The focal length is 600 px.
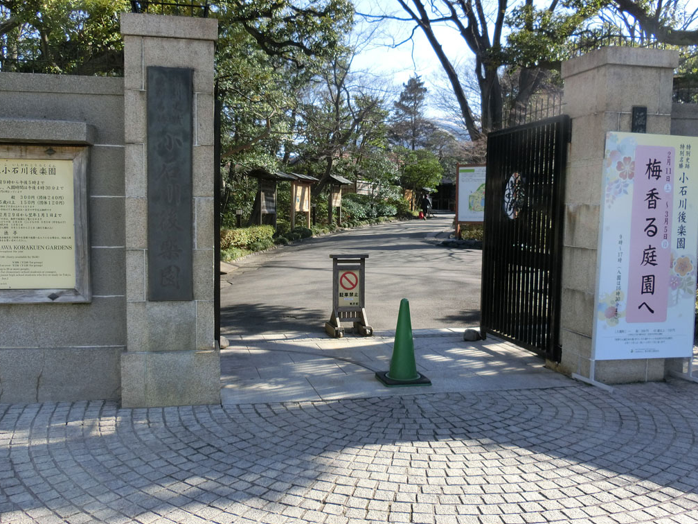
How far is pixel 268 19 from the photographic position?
13725 millimetres

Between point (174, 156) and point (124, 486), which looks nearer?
point (124, 486)

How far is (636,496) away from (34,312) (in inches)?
192

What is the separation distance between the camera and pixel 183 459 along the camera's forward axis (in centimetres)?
415

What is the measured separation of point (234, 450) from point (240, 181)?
62.0ft

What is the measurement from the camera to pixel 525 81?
58.4 ft

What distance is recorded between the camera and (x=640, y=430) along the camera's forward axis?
4.98 m

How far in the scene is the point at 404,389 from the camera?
5.89 metres

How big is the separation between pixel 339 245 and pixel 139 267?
65.2 feet

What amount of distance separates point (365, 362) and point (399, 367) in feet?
2.93

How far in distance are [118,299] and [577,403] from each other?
169 inches

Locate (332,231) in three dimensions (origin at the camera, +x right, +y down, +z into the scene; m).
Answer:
(-0.94, -1.64, 32.81)

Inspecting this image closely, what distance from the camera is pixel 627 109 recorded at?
19.8 feet

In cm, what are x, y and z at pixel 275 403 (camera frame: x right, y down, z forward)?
(-67, 127, 540)

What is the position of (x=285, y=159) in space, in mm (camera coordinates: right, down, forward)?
(-3182, -5142, 29990)

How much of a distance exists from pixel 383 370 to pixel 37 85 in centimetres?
434

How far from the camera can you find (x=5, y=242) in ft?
16.8

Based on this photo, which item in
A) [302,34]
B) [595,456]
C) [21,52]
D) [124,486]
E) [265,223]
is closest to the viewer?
[124,486]

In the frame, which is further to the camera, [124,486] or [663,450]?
[663,450]

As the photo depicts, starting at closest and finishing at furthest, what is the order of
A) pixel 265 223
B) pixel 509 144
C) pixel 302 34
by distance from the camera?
pixel 509 144, pixel 302 34, pixel 265 223

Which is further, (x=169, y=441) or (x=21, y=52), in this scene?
(x=21, y=52)

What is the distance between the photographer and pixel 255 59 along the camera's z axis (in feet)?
50.4

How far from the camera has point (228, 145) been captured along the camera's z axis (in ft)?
59.1
